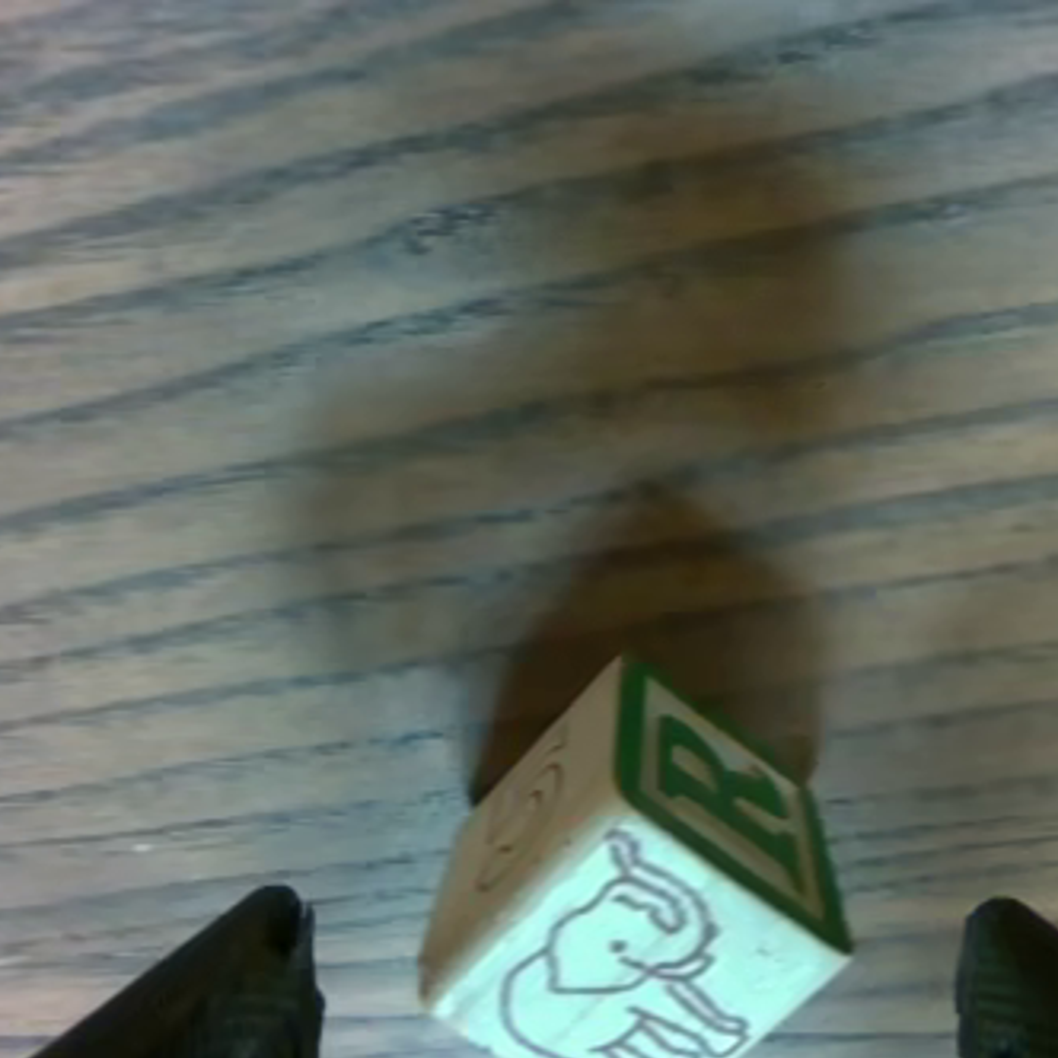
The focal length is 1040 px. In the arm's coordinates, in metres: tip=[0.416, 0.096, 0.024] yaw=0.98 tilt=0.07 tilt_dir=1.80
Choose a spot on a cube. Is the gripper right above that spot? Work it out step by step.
Cube: pixel (642, 935)
Spot straight below the gripper: (661, 949)
Error right in the picture ≈ -0.002 m
Error up in the picture ≈ 0.002 m
Picture right, in the arm's axes = (cos(yaw), sin(yaw)) = (cos(0.98), sin(0.98)) = (0.557, 0.830)
Picture up, in the arm's axes = (-sin(yaw), cos(yaw)) = (-0.830, 0.557)
Move = error right × picture right + error up × picture up = -0.002 × (0.557, 0.830) + 0.002 × (-0.830, 0.557) = (-0.003, -0.001) m
New position = tip + move = (0.416, 0.096) + (-0.003, -0.001) = (0.413, 0.095) m
Length of the move = √((-0.003)² + (-0.001)²) = 0.003 m
Lined up (within 0.02 m)? 0.003 < 0.02, so yes
